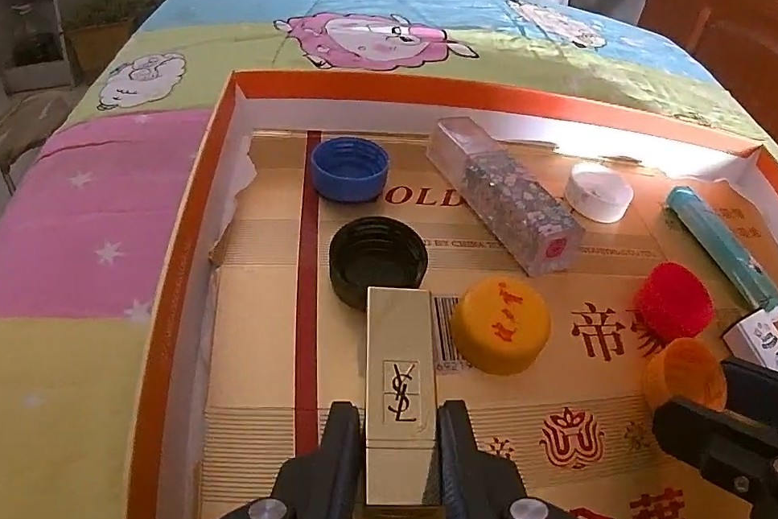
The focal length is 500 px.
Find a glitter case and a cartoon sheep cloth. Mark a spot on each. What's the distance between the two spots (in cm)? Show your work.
Glitter case: pixel (504, 205), depth: about 17.2 cm
Cartoon sheep cloth: pixel (69, 225), depth: about 16.2 cm
Offset across the image: about 16.8 cm
Depth offset = 17.2 - 16.2 = 1.0 cm
Total distance = sqrt(offset across the image^2 + depth offset^2) = sqrt(16.8^2 + 1.0^2) = 16.8 cm
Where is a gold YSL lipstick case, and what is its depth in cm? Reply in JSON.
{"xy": [401, 394], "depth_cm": 11.9}
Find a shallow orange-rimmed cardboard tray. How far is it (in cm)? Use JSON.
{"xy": [190, 241], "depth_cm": 13.7}
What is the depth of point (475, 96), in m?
0.21
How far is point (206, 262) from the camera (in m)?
0.15
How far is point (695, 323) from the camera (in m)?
0.16
